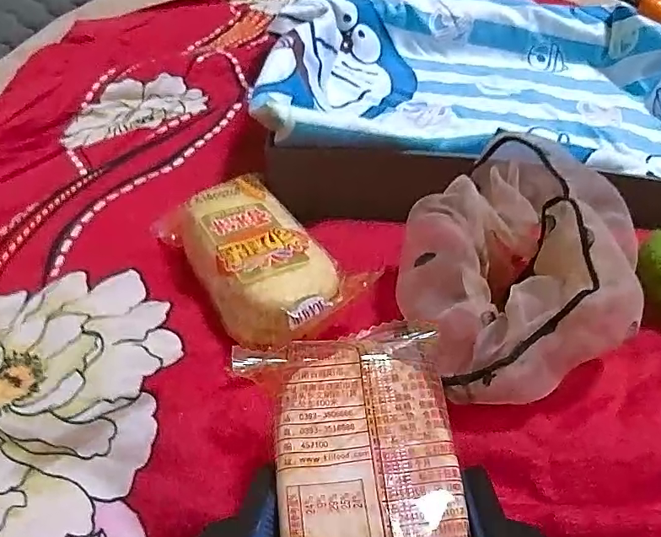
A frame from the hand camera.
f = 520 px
Farther one, the blue striped cartoon towel located at x=520, y=78 or the sheer pink scrunchie located at x=520, y=281? The blue striped cartoon towel.
How far away from the viewer does the red flowered blanket located at x=48, y=237 sit in cm? No need to be exact. Approximately 22 cm.
Which has the larger depth value, the surface at x=184, y=338 or the surface at x=268, y=421? The surface at x=184, y=338.
Report the point-to-point distance between the surface at x=184, y=338 and the red flowered blanket located at x=48, y=237. Use cm. No need to be exact. Approximately 10 cm.
